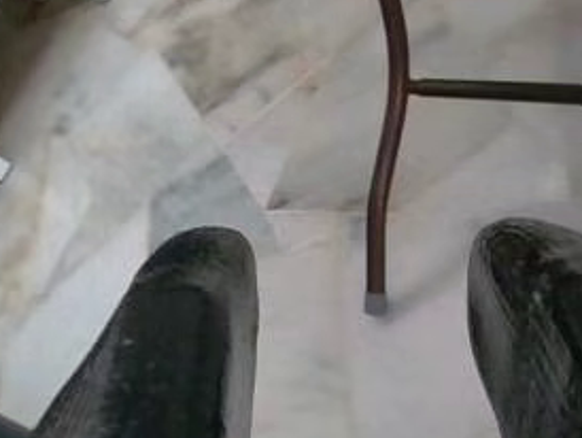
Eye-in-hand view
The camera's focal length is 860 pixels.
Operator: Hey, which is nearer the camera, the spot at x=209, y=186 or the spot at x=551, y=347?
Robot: The spot at x=551, y=347.
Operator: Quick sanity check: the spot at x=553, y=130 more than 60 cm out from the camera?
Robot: Yes.
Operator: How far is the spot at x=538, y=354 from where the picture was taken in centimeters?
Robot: 7.3 cm.
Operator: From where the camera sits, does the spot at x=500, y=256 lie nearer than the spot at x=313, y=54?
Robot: Yes.
